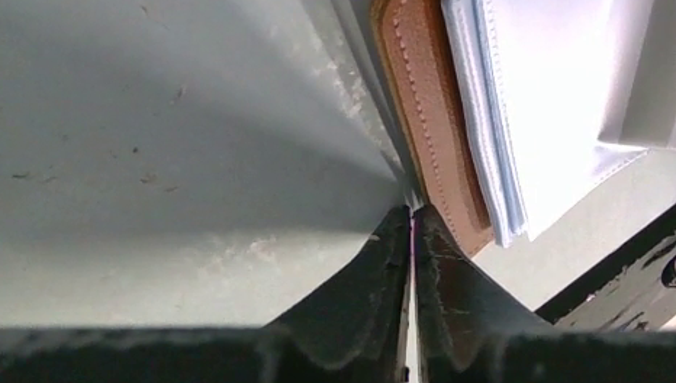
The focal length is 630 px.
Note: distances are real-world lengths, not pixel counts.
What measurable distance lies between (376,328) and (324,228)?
0.062 metres

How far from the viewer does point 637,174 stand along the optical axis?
21.1cm

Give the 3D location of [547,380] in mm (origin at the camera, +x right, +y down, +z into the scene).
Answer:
(11, 10, 32)

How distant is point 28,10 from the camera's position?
0.081 metres

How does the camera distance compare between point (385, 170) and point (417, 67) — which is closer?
point (417, 67)

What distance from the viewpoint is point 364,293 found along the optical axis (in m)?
0.092

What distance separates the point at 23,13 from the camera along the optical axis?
0.080 metres

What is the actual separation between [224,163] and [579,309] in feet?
0.669

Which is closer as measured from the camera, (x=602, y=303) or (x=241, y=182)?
(x=241, y=182)

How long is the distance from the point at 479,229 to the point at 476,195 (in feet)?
0.047

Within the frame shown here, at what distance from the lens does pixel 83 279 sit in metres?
0.115

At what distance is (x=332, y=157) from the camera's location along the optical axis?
0.413 ft

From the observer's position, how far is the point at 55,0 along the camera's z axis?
81 millimetres

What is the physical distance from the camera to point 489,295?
3.50 inches

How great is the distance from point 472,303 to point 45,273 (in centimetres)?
7.1

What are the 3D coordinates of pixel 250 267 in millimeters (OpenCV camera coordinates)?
(-18, 16, 136)

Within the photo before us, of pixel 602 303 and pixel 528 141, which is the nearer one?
pixel 528 141

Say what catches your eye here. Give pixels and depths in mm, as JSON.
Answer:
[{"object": "table", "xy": [55, 7], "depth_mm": 82}, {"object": "card holder", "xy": [421, 66], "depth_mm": 113}]
